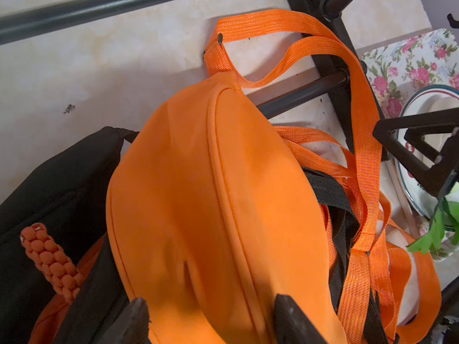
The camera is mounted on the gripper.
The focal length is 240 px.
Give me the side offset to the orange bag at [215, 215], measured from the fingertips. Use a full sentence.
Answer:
The horizontal offset in the image from the tool tip to the orange bag at [215, 215] is 3 mm to the right.
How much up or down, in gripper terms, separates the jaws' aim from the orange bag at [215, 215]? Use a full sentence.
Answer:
Viewed through the wrist-mounted camera, the orange bag at [215, 215] is displaced vertically from the gripper's boresight by 31 mm up.
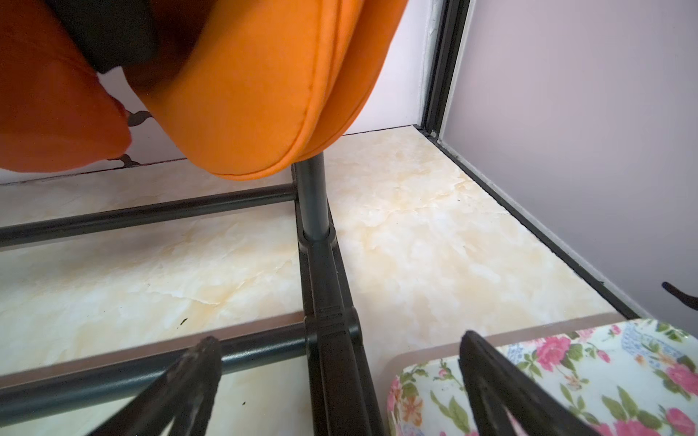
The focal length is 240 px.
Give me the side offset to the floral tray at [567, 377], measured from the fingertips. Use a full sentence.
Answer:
The horizontal offset in the image from the tool tip to the floral tray at [567, 377] is 148 mm to the right.
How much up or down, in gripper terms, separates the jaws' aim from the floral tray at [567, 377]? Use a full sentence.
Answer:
Viewed through the wrist-mounted camera, the floral tray at [567, 377] is displaced vertically from the gripper's boresight by 80 mm down.
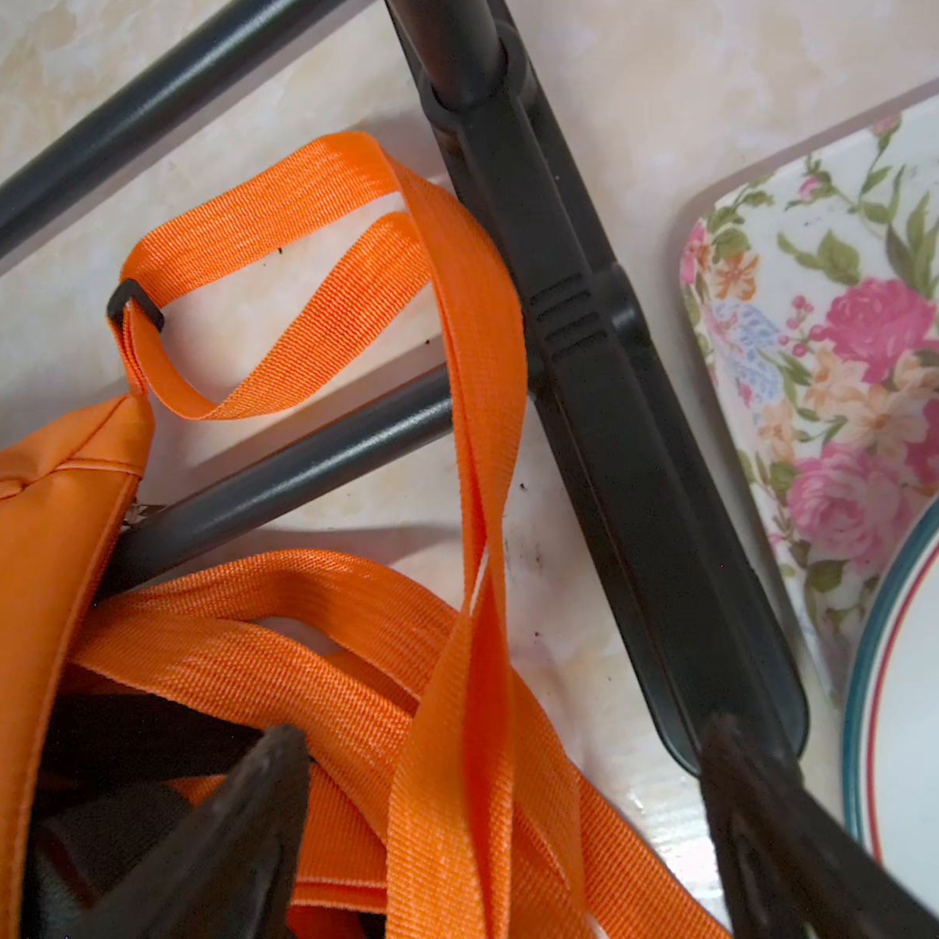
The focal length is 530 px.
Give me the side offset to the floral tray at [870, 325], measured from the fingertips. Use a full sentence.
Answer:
The horizontal offset in the image from the tool tip to the floral tray at [870, 325] is 101 mm to the right.
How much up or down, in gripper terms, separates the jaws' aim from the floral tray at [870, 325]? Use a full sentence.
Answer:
Viewed through the wrist-mounted camera, the floral tray at [870, 325] is displaced vertically from the gripper's boresight by 50 mm up.
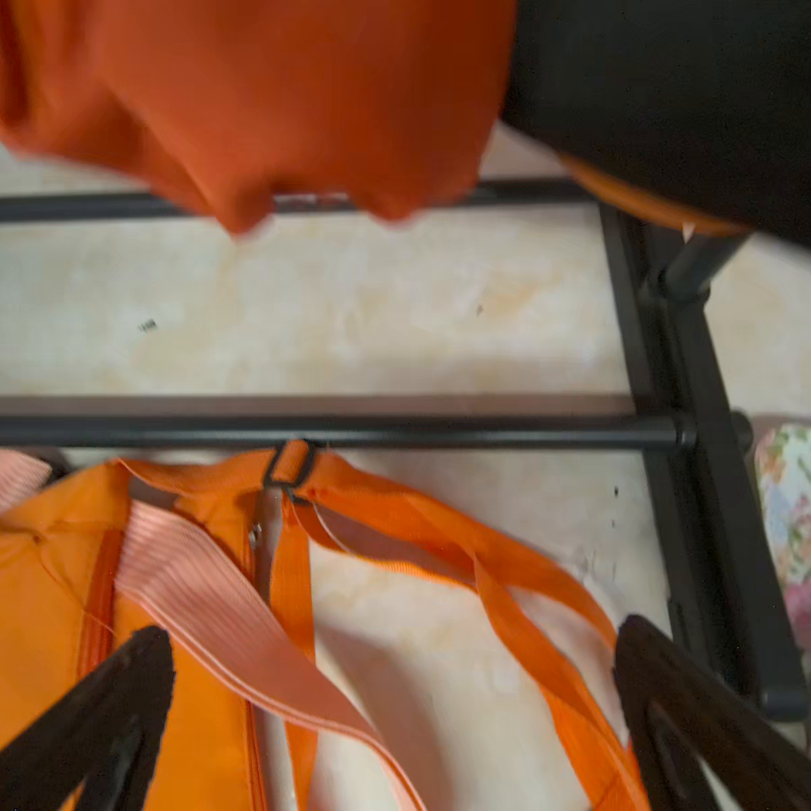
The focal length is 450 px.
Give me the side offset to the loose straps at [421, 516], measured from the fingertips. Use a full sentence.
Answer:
The horizontal offset in the image from the tool tip to the loose straps at [421, 516] is 8 mm to the right.
